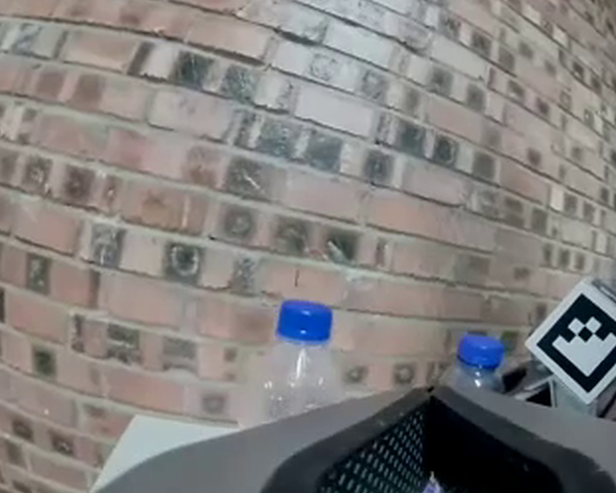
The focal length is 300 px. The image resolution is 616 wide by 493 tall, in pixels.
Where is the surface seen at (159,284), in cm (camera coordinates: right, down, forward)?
(-19.2, 4.8, 40.4)

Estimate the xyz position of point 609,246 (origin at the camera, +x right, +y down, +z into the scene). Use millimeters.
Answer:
(702, 11, 470)

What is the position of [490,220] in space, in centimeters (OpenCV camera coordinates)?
(30.1, -4.3, 43.8)

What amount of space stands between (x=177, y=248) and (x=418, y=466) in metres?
0.381

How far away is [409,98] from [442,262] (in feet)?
0.885

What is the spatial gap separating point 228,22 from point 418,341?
1.821ft

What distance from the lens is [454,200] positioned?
16.97 inches

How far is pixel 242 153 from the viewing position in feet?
1.332

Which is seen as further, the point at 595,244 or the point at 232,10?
the point at 595,244

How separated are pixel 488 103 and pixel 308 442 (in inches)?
22.13

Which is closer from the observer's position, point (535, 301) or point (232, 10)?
point (232, 10)

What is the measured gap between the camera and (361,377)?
429 millimetres

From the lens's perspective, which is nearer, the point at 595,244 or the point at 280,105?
the point at 280,105

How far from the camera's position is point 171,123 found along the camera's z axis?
1.303 ft

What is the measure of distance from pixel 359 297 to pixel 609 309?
1.056 ft

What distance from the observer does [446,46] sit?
419mm

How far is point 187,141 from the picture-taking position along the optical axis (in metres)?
0.400

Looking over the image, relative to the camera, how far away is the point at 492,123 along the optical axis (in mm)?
431

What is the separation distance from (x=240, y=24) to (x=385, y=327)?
491mm

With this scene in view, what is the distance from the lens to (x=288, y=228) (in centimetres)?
41.4

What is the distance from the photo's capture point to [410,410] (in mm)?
88
